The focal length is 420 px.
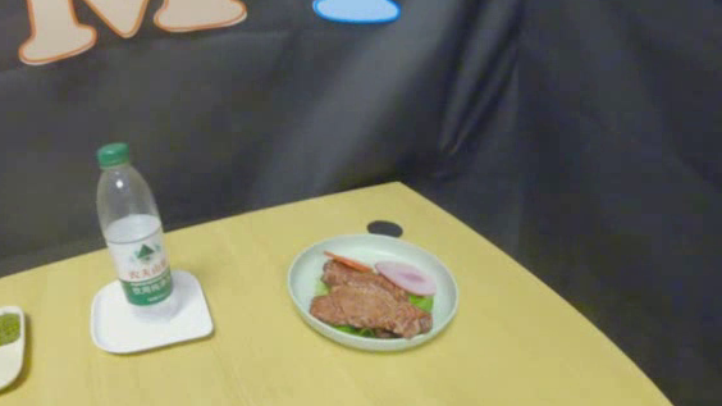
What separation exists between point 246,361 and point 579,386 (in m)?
0.375

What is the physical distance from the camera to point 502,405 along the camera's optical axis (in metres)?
0.356

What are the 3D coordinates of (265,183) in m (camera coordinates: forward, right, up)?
(0.741, -0.167, 0.042)

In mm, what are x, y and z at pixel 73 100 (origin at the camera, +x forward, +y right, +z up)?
(520, -411, 211)

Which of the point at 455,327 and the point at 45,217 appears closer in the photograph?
the point at 455,327

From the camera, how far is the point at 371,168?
0.830 metres

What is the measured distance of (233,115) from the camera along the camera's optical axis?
0.666m

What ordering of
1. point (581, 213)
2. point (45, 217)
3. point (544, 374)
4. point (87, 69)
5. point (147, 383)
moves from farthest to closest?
point (581, 213) → point (45, 217) → point (87, 69) → point (544, 374) → point (147, 383)

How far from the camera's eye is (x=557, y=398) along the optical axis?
36.7 centimetres

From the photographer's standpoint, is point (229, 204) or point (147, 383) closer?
point (147, 383)

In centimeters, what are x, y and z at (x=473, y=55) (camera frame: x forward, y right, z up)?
(81.7, 25.3, 36.3)

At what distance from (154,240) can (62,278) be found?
243 millimetres

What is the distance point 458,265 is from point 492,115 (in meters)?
0.500

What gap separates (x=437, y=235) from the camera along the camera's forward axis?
2.159 ft

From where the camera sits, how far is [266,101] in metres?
0.684

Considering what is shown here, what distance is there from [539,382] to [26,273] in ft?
2.355

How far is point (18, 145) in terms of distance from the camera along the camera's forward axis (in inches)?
19.42

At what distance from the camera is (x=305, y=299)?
18.31 inches

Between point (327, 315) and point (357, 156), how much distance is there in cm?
45.1

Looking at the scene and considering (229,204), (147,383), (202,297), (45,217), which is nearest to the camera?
(147,383)

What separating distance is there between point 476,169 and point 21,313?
931mm

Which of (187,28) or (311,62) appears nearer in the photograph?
(187,28)

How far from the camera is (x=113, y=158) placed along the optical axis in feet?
1.124
